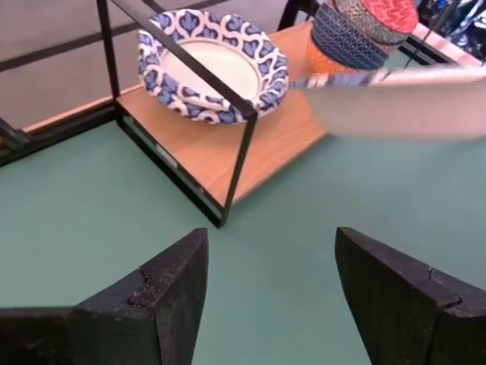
Operator: left or right of the jaws: the bowl seen at (344, 45)
Robot: right
Operator: Is the shelf board seen at (200, 145) inside 0.1 m of the manipulator's finger tips? Answer yes or no.
Robot: no
Operator: How far is it, along the gripper's heading, from the fingertips to the bowl seen at (344, 45) (metres)?
Robot: 0.373
